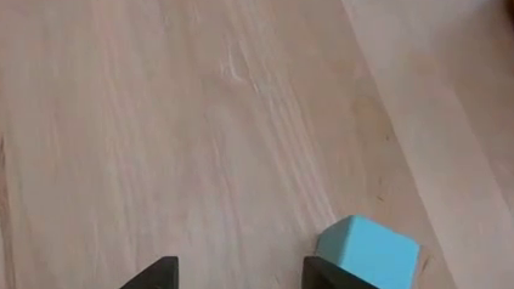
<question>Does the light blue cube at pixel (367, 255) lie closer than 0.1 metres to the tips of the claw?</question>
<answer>Yes</answer>
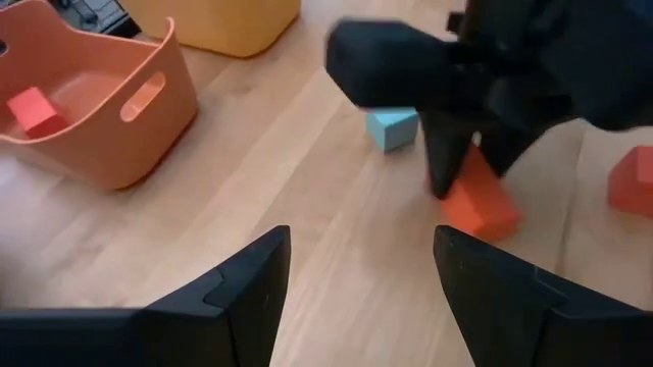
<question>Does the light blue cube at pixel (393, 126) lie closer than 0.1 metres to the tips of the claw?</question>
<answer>No</answer>
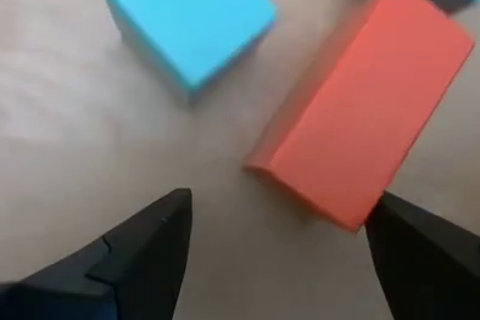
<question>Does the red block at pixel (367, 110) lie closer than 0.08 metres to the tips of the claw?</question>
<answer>Yes</answer>
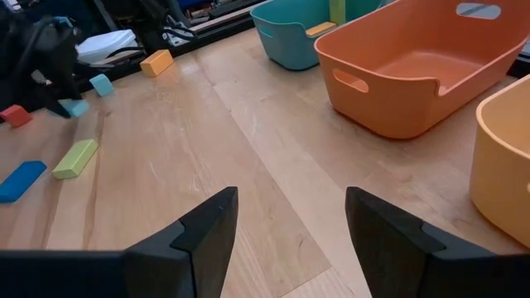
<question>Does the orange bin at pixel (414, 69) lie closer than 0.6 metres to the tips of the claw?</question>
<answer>Yes</answer>
